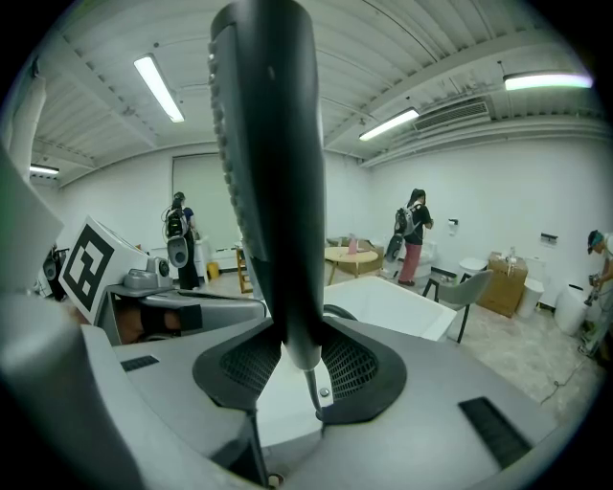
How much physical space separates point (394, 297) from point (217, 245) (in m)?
2.942

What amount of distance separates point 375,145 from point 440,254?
2.784 metres

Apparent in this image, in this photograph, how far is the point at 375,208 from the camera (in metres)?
3.633

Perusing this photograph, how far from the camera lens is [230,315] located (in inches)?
4.24

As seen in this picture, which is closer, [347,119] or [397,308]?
[397,308]

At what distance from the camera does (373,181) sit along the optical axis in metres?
3.586

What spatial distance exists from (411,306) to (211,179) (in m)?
3.453

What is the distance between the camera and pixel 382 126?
5.635 ft

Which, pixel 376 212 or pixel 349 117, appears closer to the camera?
pixel 349 117

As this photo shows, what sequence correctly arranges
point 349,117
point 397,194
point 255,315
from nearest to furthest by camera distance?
point 255,315, point 349,117, point 397,194

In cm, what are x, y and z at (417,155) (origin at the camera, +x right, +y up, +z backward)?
(231.6, 188.4, -232.0)

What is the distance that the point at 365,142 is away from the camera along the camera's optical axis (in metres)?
2.725

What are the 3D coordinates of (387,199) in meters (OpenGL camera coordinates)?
(2.014, 1.136, -3.272)

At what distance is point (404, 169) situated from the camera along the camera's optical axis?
2695 millimetres

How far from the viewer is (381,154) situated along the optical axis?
2753mm

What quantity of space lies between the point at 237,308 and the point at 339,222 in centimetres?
341.7

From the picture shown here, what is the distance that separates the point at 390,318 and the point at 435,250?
233.8cm

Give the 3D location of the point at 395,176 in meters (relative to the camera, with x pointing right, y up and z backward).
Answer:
(2.103, 1.634, -2.961)

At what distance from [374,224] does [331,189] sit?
1561 mm

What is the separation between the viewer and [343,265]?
8.948 feet

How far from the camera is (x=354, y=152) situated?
122.52 inches

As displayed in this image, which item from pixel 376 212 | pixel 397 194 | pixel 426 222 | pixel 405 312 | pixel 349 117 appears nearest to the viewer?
pixel 405 312

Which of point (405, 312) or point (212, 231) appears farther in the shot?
point (212, 231)
